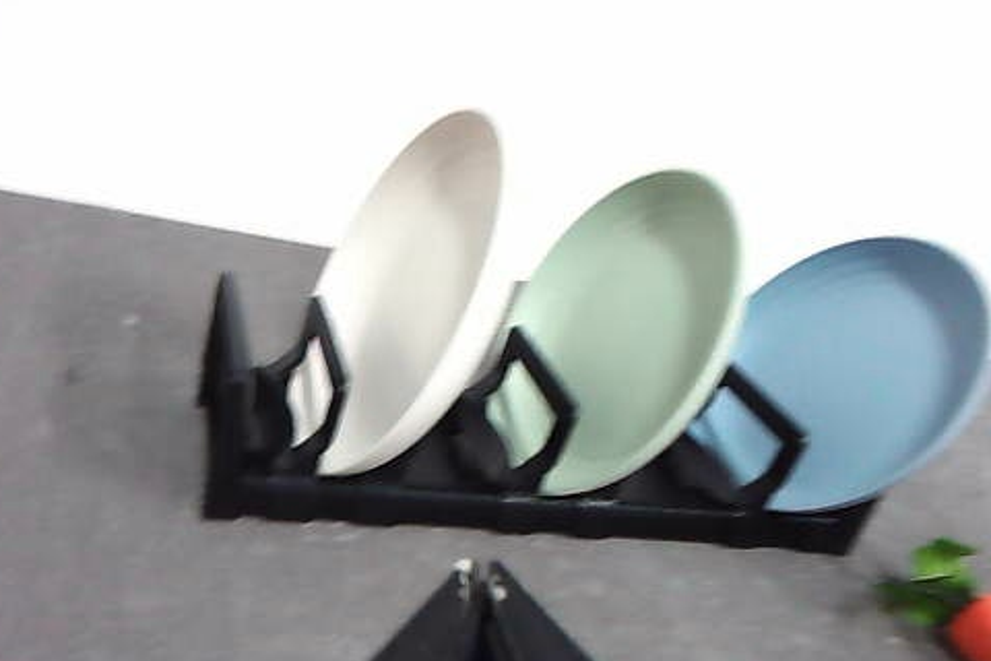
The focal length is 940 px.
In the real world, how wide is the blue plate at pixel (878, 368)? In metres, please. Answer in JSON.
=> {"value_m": 0.133}
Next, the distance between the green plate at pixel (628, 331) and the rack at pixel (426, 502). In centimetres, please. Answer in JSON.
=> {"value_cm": 15.9}
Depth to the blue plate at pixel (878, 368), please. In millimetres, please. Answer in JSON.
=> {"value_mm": 581}
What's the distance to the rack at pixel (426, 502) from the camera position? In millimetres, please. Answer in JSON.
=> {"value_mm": 490}
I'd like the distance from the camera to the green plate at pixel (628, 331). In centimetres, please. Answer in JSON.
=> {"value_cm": 54.6}
